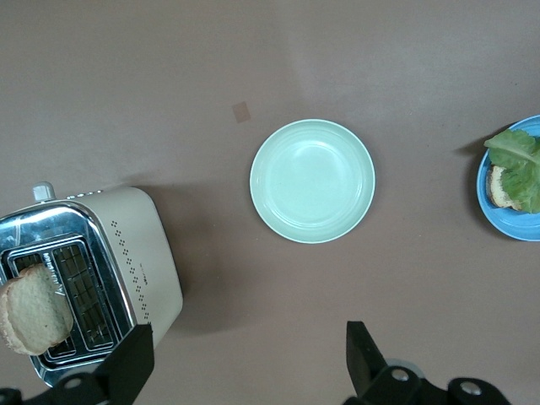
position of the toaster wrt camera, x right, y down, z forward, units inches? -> (-8.2, 1.6, 15.4)
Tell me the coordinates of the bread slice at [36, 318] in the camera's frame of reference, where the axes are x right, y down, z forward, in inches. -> (-11.2, 5.3, 15.4)
